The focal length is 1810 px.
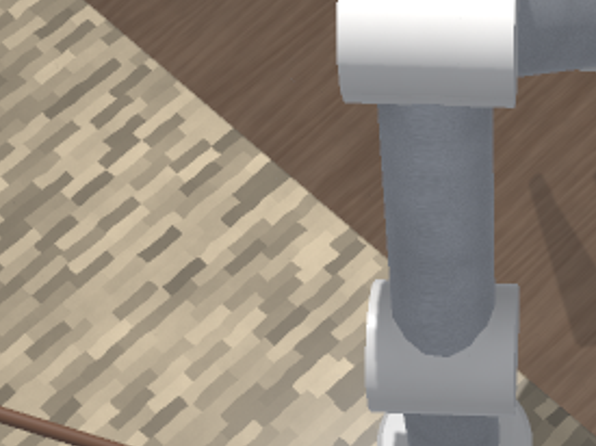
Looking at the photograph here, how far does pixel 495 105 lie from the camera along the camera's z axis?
3.017 ft

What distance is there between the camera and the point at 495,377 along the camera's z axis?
1.053 m

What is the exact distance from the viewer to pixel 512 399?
1.059 meters

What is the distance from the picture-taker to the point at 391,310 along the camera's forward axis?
106.7cm

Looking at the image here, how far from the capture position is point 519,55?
3.126 feet

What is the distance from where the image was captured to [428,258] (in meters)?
1.002

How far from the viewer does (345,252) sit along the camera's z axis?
1.338 meters
